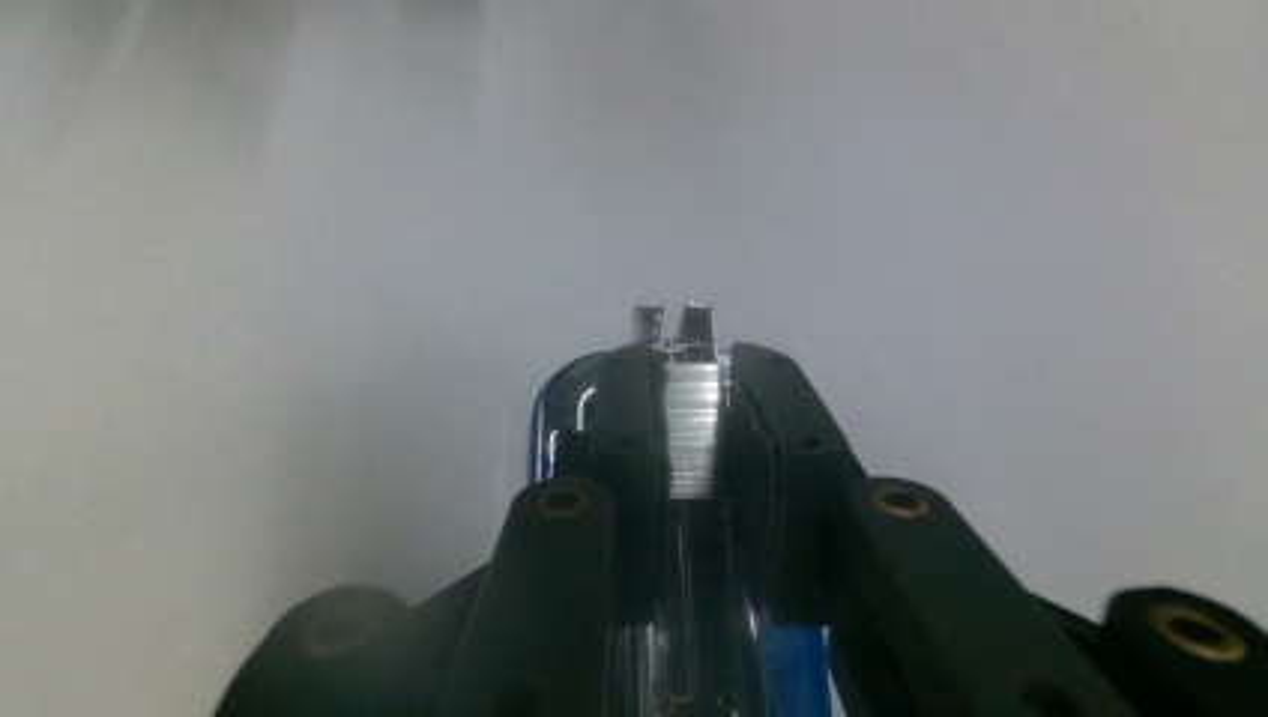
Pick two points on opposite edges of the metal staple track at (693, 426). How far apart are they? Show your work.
Real size: about 2.0 cm
Edge pixels: (693, 362), (693, 497)
Apparent size = 497 - 362 = 135 px
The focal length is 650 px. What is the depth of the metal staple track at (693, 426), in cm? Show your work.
Distance from the camera = focal length * real size / apparent size = 650 * 2.0 / 135 = 9.6 cm
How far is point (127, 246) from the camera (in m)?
0.173
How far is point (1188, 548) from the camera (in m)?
0.140
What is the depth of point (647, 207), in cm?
18.4
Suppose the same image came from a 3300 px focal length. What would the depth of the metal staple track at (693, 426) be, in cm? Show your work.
Distance from the camera = focal length * real size / apparent size = 3300 * 2.0 / 135 = 48.9 cm
